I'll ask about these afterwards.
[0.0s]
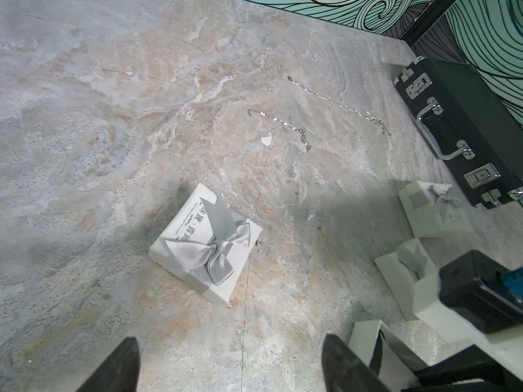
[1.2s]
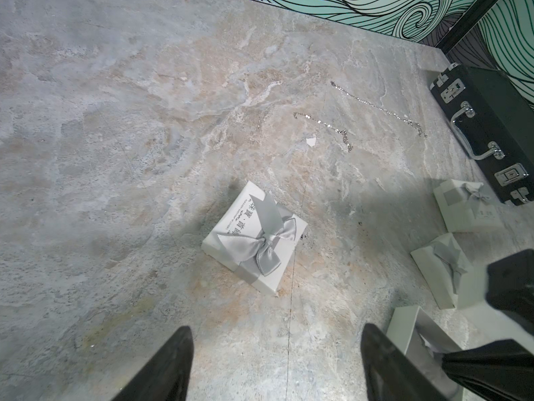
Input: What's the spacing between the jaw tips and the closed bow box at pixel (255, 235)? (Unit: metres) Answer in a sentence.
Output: The closed bow box at pixel (255, 235) lies roughly 0.113 m from the fingertips.
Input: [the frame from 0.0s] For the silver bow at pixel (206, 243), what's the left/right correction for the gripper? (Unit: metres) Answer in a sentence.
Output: Seen from the wrist camera, the silver bow at pixel (206, 243) is offset from the fingertips by 0.020 m to the left.
